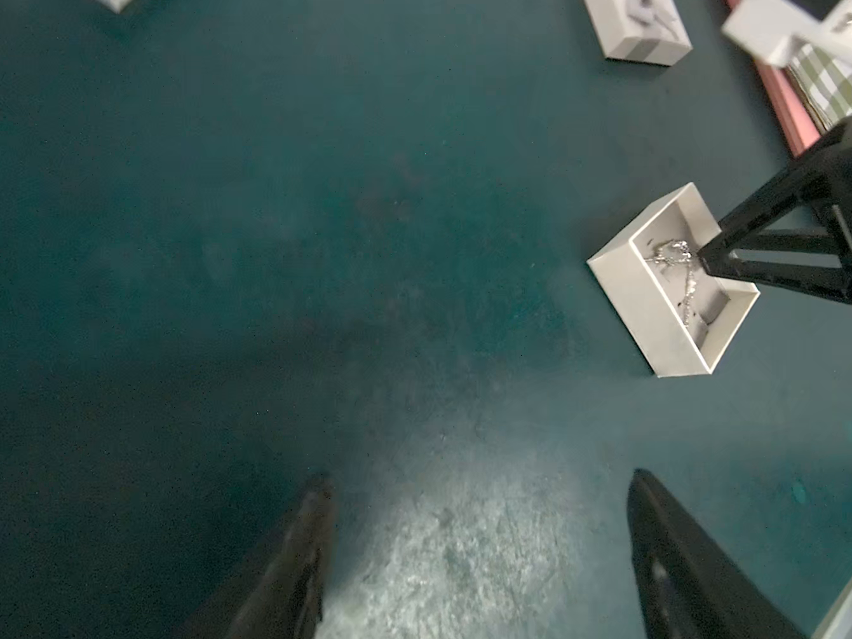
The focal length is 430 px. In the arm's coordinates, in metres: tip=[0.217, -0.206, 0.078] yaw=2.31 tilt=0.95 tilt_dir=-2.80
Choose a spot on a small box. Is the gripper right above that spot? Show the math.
Small box: at (645, 290)
Going straight down, the gripper lands at: (387, 480)
Gap right in the picture ≈ 0.119 m
Gap up in the picture ≈ 0.077 m
Picture right, in the arm's axes = (cos(yaw), sin(yaw)) = (cos(2.31), sin(2.31)) = (-0.674, 0.739)
Picture up, in the arm's axes = (-sin(yaw), cos(yaw)) = (-0.739, -0.674)
Move = gap right · picture right + gap up · picture up = 0.119 · (-0.674, 0.739) + 0.077 · (-0.739, -0.674) = (-0.137, 0.036) m
Goal = tip + move = (0.217, -0.206) + (-0.137, 0.036) = (0.080, -0.170) m
Distance to move = √((-0.137)² + 0.036²) = 0.142 m
Lined up (within 0.02 m)? 0.142 ≥ 0.02, so no
